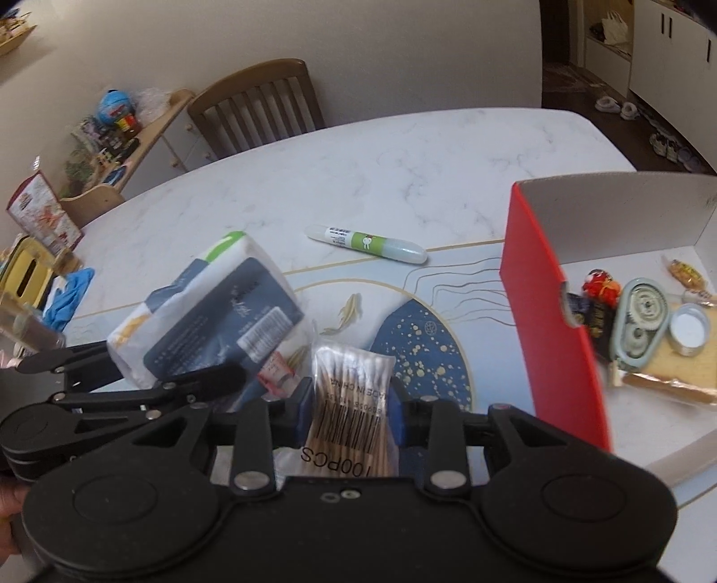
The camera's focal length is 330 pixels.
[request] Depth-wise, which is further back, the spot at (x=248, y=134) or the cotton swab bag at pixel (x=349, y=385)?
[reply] The spot at (x=248, y=134).
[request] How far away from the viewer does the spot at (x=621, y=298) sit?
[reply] 0.200 m.
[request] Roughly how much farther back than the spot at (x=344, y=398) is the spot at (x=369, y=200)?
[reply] 0.253 m.
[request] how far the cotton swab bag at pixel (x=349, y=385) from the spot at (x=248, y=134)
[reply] 1.225 m.
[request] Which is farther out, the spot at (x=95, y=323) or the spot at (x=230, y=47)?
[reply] The spot at (x=230, y=47).
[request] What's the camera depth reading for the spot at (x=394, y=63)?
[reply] 0.921 m.
